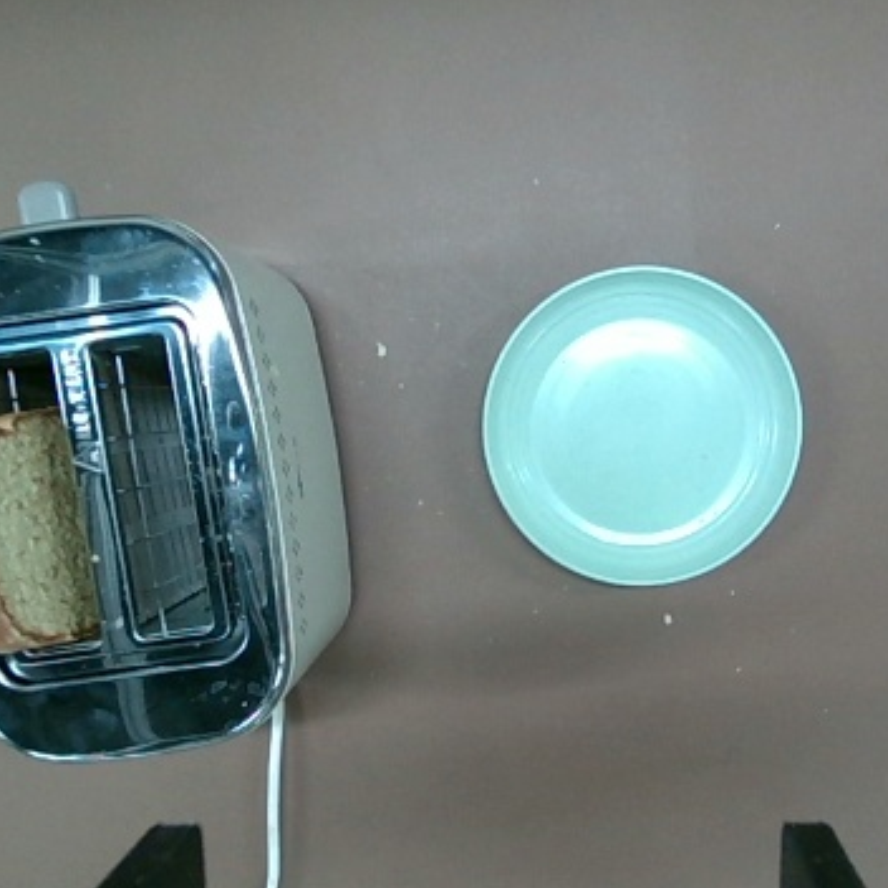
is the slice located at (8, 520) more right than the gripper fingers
No
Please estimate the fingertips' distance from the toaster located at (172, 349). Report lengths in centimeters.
33.7
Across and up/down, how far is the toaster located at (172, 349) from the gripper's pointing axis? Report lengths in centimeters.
16.2 left, then 9.4 up
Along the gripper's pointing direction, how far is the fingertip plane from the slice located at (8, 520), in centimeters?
25.5
